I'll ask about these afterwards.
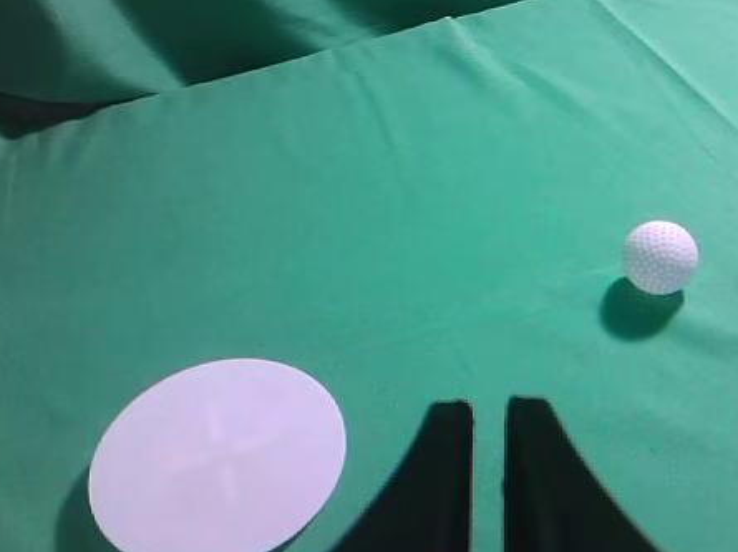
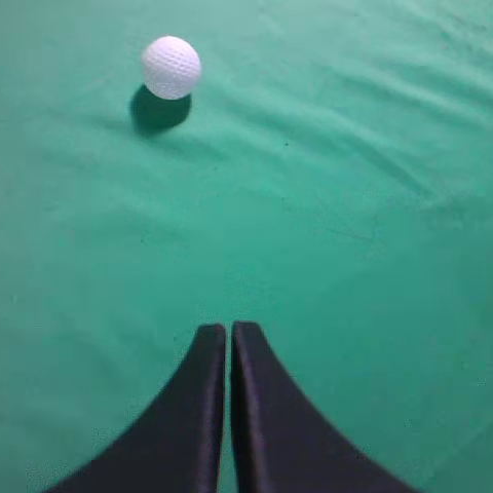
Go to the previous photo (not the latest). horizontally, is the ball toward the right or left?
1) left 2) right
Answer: 2) right
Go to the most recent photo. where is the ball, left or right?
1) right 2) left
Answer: 2) left
